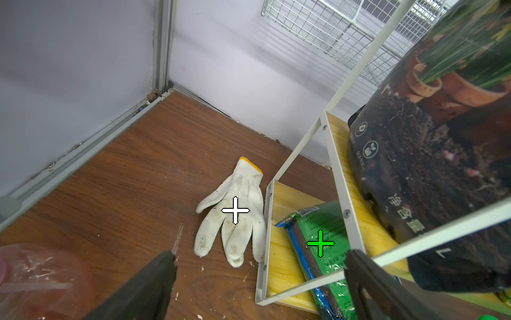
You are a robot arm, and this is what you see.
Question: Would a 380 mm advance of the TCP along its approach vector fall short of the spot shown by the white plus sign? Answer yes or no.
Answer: No.

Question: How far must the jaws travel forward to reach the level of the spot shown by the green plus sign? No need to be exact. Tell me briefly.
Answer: Around 114 mm to go.

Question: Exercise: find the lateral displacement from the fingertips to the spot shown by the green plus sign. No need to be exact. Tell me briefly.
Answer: 90 mm right, roughly.

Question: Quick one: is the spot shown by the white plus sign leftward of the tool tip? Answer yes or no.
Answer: Yes.

